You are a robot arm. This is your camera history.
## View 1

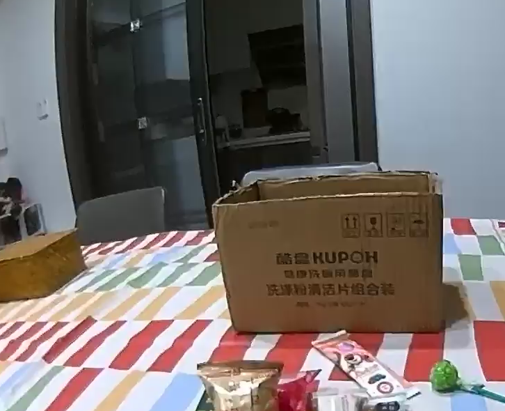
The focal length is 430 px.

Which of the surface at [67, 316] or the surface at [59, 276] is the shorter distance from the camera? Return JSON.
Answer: {"estimate": "surface at [67, 316]"}
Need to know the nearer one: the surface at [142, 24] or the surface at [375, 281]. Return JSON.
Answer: {"estimate": "surface at [375, 281]"}
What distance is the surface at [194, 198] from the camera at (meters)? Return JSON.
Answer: {"estimate_m": 2.08}
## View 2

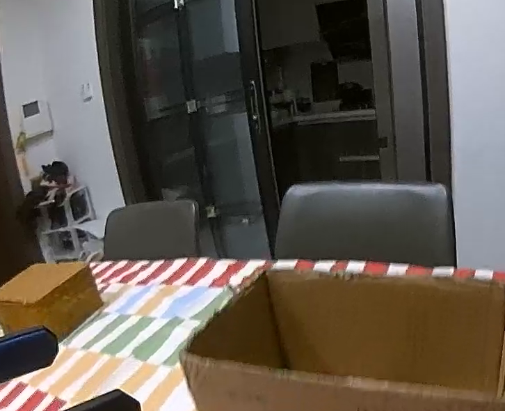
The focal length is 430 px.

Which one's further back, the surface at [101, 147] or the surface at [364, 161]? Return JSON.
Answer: {"estimate": "surface at [364, 161]"}
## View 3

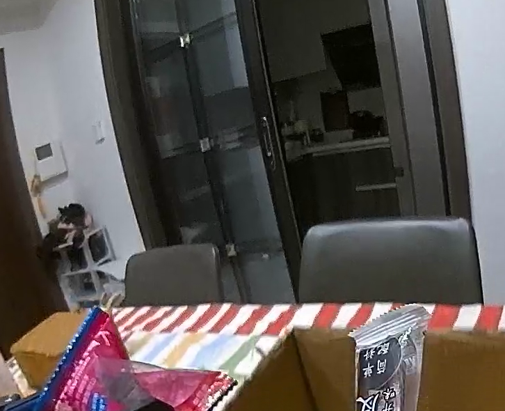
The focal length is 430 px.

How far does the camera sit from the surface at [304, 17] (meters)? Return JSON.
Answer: {"estimate_m": 3.59}
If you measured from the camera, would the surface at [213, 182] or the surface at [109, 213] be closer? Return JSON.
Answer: {"estimate": "surface at [213, 182]"}
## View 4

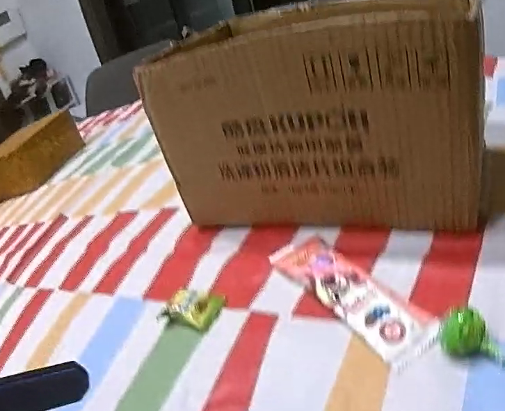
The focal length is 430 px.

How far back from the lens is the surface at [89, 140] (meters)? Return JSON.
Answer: {"estimate_m": 0.86}
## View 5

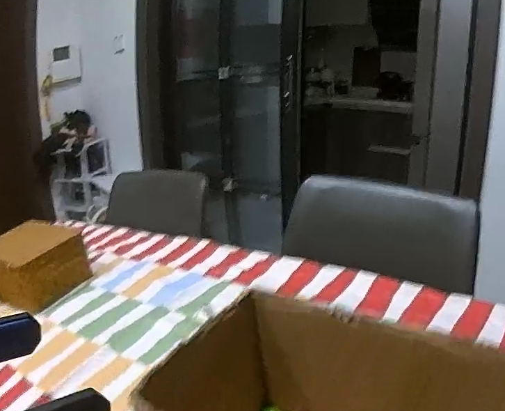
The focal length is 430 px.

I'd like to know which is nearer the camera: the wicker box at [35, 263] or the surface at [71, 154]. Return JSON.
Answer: {"estimate": "wicker box at [35, 263]"}
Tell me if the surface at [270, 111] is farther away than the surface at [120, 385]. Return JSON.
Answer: {"estimate": true}
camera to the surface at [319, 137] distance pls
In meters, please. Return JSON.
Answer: {"estimate_m": 3.61}
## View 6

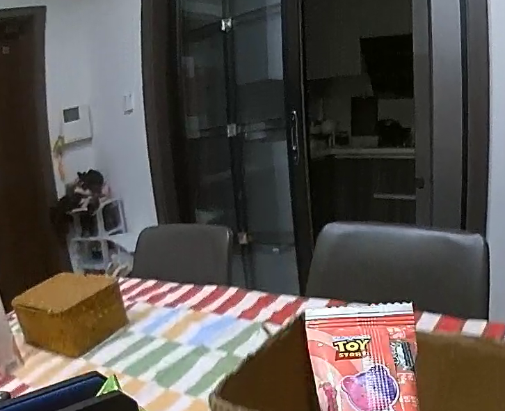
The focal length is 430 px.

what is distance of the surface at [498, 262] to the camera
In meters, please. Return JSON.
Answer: {"estimate_m": 1.24}
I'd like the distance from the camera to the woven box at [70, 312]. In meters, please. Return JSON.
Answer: {"estimate_m": 0.71}
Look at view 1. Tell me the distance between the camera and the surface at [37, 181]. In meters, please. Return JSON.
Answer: {"estimate_m": 2.29}
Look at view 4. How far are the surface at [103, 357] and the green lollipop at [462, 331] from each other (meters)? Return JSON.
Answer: {"estimate_m": 0.25}
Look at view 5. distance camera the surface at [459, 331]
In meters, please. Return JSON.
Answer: {"estimate_m": 0.49}
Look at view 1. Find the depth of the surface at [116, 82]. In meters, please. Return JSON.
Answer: {"estimate_m": 2.10}
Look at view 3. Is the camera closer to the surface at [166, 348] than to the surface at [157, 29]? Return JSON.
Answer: {"estimate": true}
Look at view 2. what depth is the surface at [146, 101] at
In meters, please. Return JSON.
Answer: {"estimate_m": 2.09}
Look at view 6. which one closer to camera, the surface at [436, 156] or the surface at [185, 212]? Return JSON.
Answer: {"estimate": "surface at [436, 156]"}
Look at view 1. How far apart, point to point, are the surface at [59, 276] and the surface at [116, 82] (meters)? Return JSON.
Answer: {"estimate_m": 1.51}
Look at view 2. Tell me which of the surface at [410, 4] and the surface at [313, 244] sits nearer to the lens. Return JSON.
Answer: {"estimate": "surface at [313, 244]"}
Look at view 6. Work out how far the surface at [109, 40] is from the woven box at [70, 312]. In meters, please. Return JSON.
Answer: {"estimate_m": 1.93}
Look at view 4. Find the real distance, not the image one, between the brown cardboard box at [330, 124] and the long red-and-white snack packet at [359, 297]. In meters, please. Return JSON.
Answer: {"estimate_m": 0.11}
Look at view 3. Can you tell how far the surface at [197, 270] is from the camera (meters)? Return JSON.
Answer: {"estimate_m": 1.00}
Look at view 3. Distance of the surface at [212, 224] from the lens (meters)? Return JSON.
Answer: {"estimate_m": 2.08}
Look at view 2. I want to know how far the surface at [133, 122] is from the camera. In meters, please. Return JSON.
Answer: {"estimate_m": 2.14}
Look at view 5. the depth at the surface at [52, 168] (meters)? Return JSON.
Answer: {"estimate_m": 2.28}
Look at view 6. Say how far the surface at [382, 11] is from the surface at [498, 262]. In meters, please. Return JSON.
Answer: {"estimate_m": 2.78}
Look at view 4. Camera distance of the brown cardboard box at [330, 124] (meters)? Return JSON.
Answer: {"estimate_m": 0.26}
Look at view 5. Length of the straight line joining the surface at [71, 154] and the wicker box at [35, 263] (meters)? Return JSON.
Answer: {"estimate_m": 1.61}
